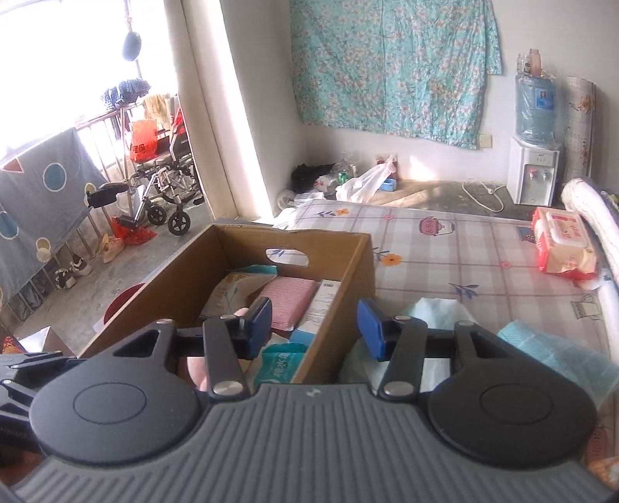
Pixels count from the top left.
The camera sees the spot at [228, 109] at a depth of 148 cm.
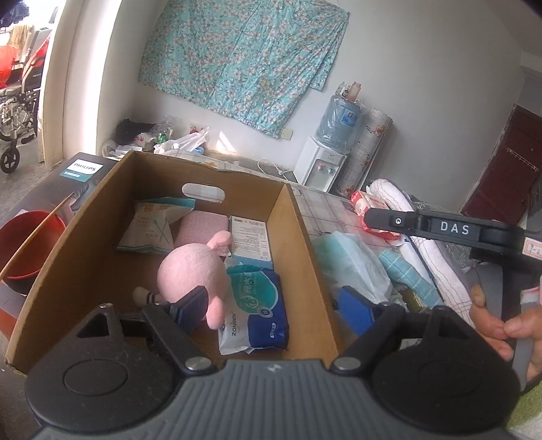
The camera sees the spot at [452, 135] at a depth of 198 cm.
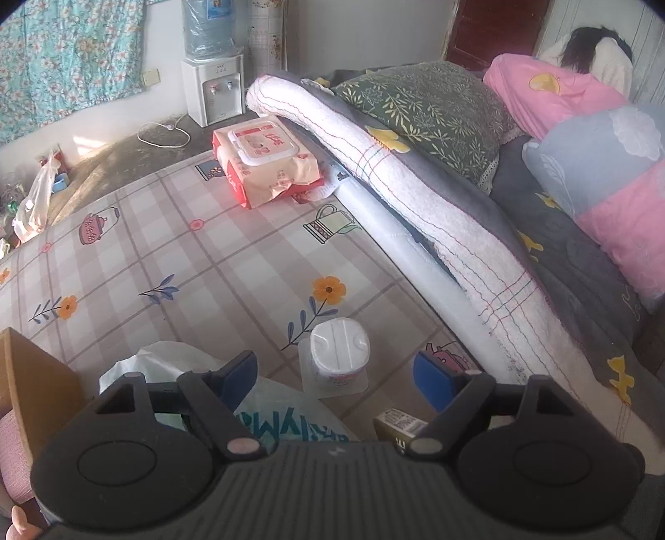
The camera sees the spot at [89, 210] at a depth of 37 cm.
